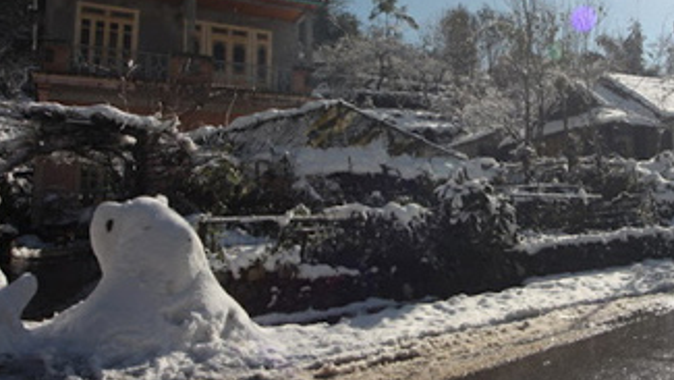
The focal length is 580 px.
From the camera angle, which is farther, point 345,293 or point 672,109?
point 672,109

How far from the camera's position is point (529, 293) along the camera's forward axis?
9.23 m

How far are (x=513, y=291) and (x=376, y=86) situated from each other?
25.4 meters

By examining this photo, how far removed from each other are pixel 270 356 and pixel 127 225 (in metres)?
2.01

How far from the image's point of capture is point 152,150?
10.7m

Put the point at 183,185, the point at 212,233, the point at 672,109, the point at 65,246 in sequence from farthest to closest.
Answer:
the point at 672,109 → the point at 65,246 → the point at 183,185 → the point at 212,233

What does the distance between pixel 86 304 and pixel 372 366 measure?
9.92ft

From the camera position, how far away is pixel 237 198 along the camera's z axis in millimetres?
11221

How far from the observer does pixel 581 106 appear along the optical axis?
29.2 metres

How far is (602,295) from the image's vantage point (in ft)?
28.8

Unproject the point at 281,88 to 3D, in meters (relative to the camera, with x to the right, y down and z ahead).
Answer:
(-1.83, -3.74, 21.92)

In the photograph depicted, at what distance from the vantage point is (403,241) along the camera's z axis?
369 inches

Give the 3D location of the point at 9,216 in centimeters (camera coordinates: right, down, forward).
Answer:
(-721, 50, 1567)

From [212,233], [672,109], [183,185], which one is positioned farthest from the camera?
[672,109]

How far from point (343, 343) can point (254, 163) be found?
5.55m

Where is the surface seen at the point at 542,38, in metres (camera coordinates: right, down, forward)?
(8.13, -5.99, 21.60)

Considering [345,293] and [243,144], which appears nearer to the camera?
[345,293]

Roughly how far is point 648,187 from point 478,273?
27.8 ft

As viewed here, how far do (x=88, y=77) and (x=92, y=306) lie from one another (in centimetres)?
1424

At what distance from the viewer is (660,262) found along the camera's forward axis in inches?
479

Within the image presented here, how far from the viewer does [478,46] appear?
133ft

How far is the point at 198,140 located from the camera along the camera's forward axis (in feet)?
40.2
